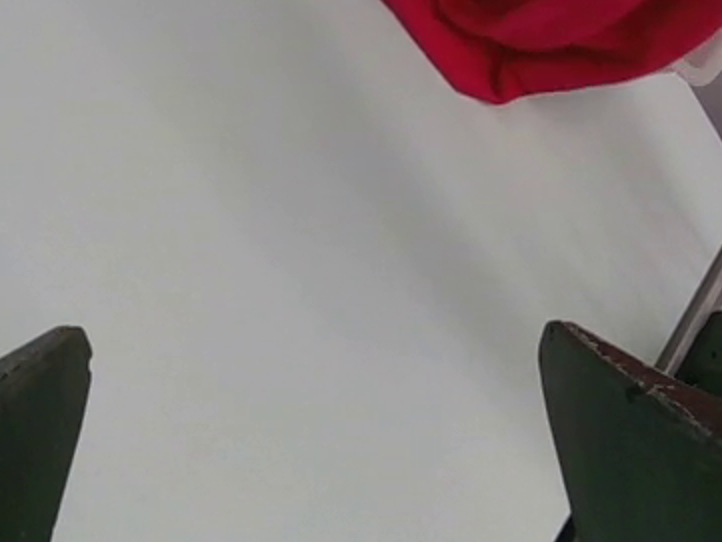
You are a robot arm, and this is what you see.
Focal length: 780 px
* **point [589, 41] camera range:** 21 in
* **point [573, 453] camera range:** 5 in
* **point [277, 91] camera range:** 18 in
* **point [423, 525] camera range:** 18 in
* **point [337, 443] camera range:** 17 in
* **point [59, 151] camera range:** 15 in
